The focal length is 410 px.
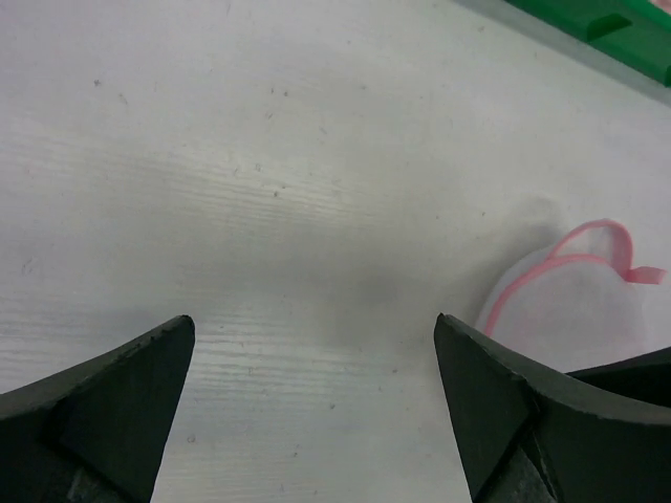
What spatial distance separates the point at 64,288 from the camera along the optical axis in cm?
19.2

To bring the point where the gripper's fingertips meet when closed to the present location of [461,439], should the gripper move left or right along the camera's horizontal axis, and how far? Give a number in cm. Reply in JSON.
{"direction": "right", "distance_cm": 4.3}

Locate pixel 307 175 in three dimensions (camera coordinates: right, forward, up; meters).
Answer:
(-0.021, 0.244, 0.047)

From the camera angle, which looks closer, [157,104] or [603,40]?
[157,104]

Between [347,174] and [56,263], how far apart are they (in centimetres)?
16.2

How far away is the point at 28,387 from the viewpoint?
8.3 centimetres

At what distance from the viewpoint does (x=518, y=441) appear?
8.5 cm

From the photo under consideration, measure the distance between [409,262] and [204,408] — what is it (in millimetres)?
156

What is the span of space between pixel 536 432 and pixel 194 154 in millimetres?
199

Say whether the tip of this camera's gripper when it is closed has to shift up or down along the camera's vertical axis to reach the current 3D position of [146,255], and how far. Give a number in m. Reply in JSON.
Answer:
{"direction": "up", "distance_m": 0.024}

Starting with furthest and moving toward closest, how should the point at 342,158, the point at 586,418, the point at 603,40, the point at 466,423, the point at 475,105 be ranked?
1. the point at 603,40
2. the point at 475,105
3. the point at 342,158
4. the point at 466,423
5. the point at 586,418

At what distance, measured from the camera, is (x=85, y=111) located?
192 mm

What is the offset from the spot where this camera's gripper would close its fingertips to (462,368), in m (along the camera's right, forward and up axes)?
(0.043, -0.030, -0.009)

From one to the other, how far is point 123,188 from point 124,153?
0.67 inches

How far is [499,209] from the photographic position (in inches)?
12.40

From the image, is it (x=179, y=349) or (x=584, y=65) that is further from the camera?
(x=584, y=65)

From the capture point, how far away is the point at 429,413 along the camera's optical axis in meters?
0.30

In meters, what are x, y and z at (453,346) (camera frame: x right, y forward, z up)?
(0.034, 0.127, -0.028)

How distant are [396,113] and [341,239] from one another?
0.302ft

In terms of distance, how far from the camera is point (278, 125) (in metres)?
0.23

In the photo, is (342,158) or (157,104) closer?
(157,104)

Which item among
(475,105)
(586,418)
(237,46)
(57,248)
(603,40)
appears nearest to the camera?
(586,418)

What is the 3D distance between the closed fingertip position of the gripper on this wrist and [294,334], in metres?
0.10

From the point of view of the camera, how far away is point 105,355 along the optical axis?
10.3 centimetres

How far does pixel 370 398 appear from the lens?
0.895 ft

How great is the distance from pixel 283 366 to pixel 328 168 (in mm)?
122

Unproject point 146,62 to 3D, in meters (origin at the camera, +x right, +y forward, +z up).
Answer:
(-0.098, 0.202, 0.096)
